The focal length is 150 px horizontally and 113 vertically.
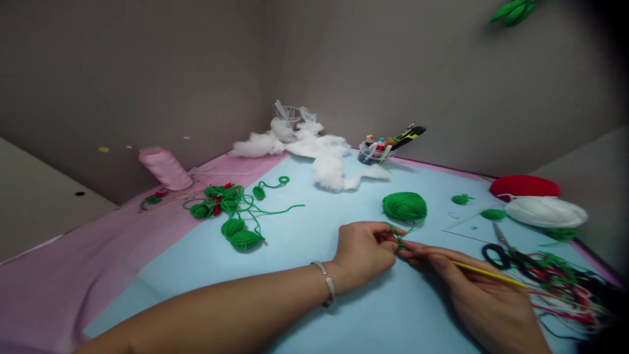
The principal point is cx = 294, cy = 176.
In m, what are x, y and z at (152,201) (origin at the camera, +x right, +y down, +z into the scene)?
(-0.277, 0.064, 0.301)

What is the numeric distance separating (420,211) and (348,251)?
0.17m

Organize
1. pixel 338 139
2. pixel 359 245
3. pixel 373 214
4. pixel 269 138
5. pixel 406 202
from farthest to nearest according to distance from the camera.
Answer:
1. pixel 338 139
2. pixel 269 138
3. pixel 373 214
4. pixel 406 202
5. pixel 359 245

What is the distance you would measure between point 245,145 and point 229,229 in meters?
0.27

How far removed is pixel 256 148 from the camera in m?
0.41

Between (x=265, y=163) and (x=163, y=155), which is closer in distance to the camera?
(x=163, y=155)

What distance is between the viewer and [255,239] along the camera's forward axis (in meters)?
0.23

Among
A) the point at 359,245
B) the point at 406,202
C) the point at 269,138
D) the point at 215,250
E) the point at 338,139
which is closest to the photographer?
the point at 359,245

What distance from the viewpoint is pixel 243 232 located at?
0.24 metres

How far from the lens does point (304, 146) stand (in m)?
0.45

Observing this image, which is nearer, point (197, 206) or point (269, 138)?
point (197, 206)

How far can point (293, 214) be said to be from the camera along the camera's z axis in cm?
29.2

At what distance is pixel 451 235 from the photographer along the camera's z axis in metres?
0.28

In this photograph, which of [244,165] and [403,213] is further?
[244,165]

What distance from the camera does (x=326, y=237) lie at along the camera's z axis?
25.9 cm

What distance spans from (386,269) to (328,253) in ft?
0.26

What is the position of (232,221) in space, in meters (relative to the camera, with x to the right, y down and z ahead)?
(-0.098, 0.094, 0.245)

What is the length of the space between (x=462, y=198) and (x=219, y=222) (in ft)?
1.69

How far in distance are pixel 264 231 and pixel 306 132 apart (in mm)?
380

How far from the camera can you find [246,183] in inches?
14.03

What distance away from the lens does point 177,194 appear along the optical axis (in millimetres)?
320

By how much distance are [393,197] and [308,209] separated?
16.1cm

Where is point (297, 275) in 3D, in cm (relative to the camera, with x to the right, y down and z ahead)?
(0.4, 14.6, 17.2)
